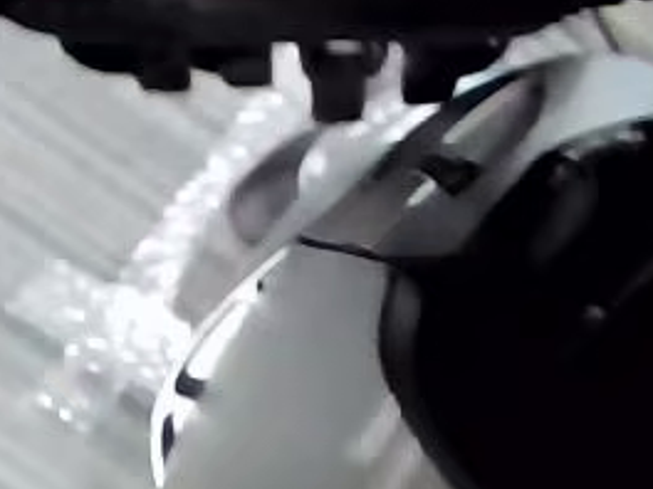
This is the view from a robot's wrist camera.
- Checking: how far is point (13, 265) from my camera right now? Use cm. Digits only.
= 64.5
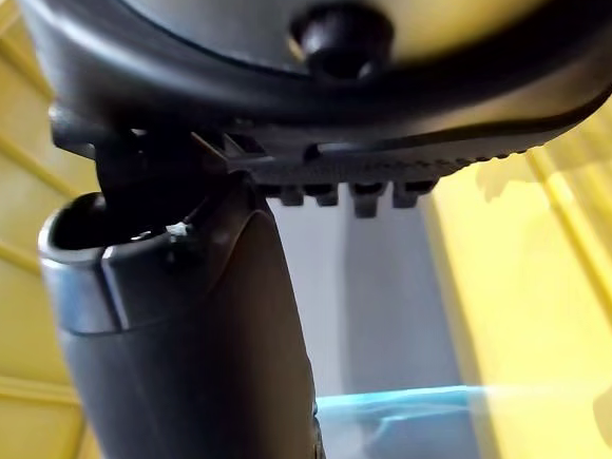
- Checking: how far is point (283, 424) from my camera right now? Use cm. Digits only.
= 7.5
